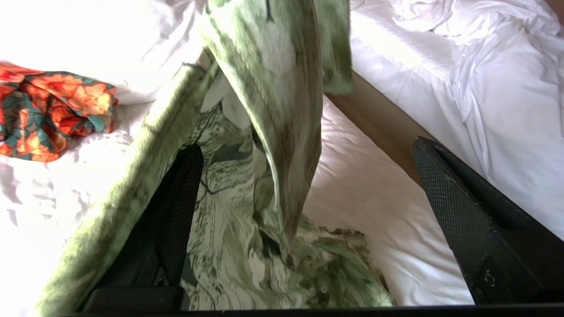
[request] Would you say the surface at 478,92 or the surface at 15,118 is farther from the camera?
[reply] surface at 478,92
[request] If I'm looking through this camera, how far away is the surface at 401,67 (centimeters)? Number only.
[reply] 127.0
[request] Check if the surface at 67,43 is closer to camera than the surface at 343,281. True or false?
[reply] false
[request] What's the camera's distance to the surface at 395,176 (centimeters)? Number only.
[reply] 71.8
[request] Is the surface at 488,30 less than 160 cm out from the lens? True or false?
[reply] true
